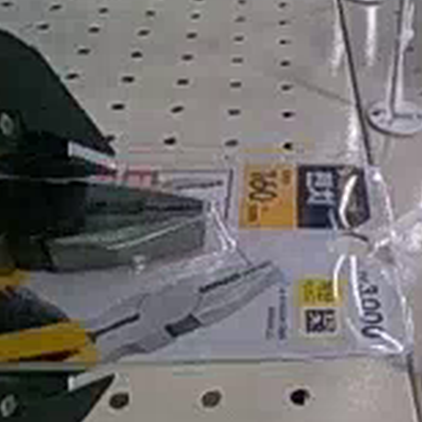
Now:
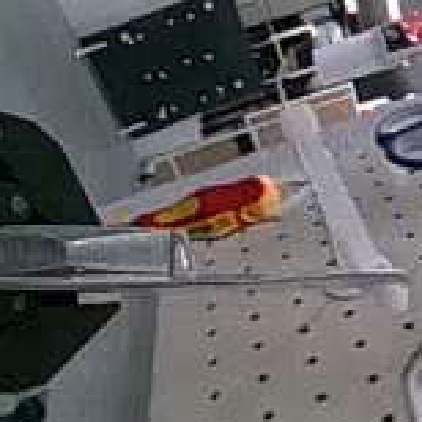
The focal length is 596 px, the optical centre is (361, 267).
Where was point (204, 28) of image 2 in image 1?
out of view
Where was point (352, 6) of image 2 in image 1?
out of view
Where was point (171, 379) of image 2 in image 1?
out of view
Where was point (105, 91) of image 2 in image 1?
out of view
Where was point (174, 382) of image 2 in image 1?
out of view
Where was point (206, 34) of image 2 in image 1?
out of view
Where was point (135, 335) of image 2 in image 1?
out of view
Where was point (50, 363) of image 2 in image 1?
on the gripper
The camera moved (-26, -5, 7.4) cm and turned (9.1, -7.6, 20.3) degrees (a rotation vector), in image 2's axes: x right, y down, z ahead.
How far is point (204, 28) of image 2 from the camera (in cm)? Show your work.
Same point in image 1: out of view, so can't triangulate
Depth by eye ≈ 442.3 cm
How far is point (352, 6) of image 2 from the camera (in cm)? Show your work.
Same point in image 1: out of view, so can't triangulate
Depth by eye ≈ 590.8 cm
